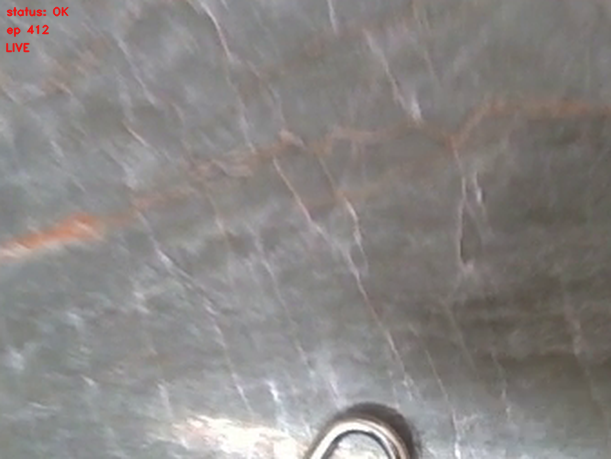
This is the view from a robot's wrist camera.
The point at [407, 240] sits 0.134 m from the camera.
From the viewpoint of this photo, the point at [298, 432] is 0.146 m away.
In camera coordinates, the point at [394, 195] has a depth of 0.134 m.
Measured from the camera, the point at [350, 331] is 0.139 m away.
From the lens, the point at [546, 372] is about 0.126 m away.
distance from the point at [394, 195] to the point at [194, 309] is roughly 0.050 m
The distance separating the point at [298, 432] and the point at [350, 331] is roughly 0.025 m.
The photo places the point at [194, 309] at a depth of 0.152 m.
